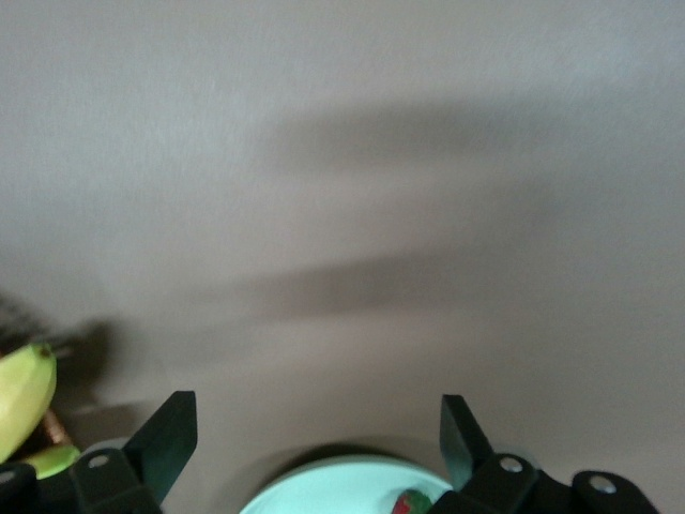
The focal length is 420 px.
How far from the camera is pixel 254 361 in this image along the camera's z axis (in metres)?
0.275

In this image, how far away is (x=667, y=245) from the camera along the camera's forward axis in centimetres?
26.4

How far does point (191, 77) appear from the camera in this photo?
222 mm

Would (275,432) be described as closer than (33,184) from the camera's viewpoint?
No

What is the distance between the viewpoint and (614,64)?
9.06 inches

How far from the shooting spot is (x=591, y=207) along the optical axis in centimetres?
25.4

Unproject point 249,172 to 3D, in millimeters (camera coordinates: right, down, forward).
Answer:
(-55, -51, 238)

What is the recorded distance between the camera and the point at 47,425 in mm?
239

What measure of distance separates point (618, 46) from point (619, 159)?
0.062 metres

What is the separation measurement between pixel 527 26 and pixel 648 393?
26.4 centimetres

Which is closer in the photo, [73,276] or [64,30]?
[64,30]

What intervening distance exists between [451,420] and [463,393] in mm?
166

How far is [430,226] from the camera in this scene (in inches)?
9.96

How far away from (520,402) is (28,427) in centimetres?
30.0

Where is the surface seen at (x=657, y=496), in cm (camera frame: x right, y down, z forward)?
(24.6, 18.5, 32.6)

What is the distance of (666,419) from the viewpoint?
304 mm

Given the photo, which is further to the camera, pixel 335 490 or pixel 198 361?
pixel 335 490

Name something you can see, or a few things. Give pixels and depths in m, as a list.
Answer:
- plate (333, 496): 0.305 m
